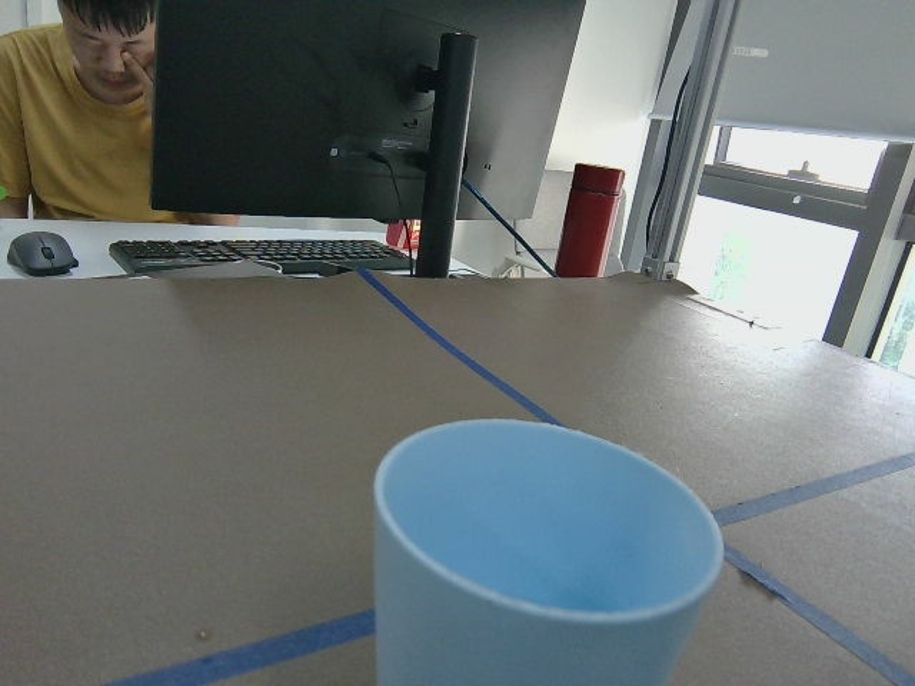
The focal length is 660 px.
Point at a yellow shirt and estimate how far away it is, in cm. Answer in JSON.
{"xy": [75, 150], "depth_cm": 114.9}
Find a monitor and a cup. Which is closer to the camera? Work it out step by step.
Monitor: at (296, 110), depth ~ 64.9 cm
Cup: at (545, 558), depth ~ 19.6 cm
Depths: 19.6 < 64.9
Closer to the camera: cup
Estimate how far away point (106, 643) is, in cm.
19.6
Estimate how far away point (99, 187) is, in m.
1.176
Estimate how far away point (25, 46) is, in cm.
110.4
